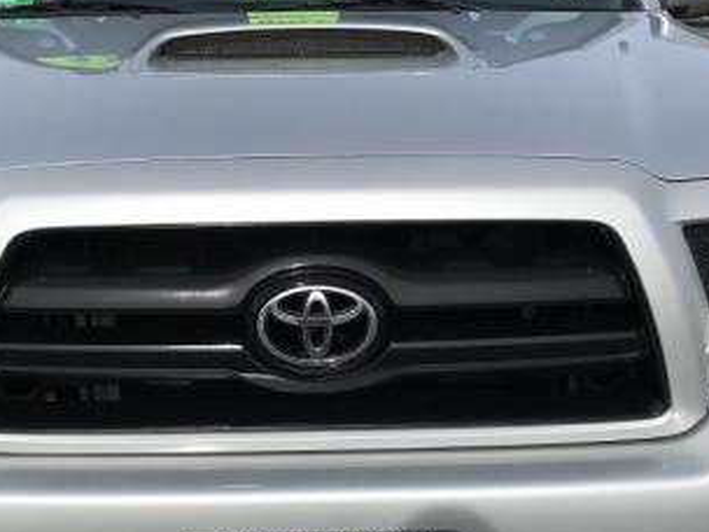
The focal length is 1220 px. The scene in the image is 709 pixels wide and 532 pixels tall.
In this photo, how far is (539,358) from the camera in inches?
67.3

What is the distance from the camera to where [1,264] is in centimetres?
160

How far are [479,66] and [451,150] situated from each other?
0.50 m

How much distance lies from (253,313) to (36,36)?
44.8 inches

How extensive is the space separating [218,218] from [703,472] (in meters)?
0.73

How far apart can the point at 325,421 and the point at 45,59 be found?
97cm

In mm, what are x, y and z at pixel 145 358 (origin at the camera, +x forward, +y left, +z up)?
(1679, 289, -128)

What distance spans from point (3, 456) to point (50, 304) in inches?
8.4

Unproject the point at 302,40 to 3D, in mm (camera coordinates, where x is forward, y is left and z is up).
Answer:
(2308, 99, 423)

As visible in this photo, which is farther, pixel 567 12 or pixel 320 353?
pixel 567 12

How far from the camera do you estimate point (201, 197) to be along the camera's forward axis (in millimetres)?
1586

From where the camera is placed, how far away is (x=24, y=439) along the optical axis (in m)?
1.62

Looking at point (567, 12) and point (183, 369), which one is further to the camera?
point (567, 12)

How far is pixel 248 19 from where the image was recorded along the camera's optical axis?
2542 mm

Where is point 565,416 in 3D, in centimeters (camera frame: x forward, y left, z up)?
(169, -29, -21)

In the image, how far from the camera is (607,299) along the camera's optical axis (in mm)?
1697

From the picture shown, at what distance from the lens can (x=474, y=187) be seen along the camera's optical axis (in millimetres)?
1610

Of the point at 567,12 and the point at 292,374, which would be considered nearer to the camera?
the point at 292,374

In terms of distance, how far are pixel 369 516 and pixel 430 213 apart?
0.40 metres

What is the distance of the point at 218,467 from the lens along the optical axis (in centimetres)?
162

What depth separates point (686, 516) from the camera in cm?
162
